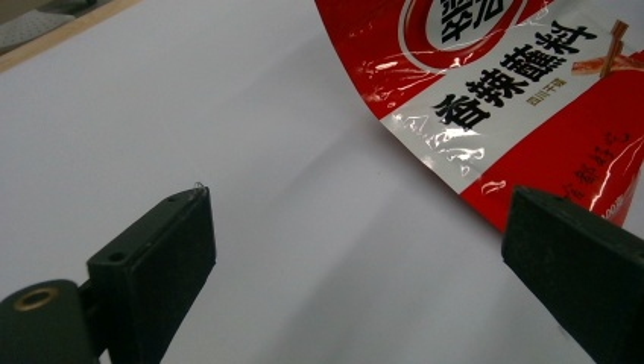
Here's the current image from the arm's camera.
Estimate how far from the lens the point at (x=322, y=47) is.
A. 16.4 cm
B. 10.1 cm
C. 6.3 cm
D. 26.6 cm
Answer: D
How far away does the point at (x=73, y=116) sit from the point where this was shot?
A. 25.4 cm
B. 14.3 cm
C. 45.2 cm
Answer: A
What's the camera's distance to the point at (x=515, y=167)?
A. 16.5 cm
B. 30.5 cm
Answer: A
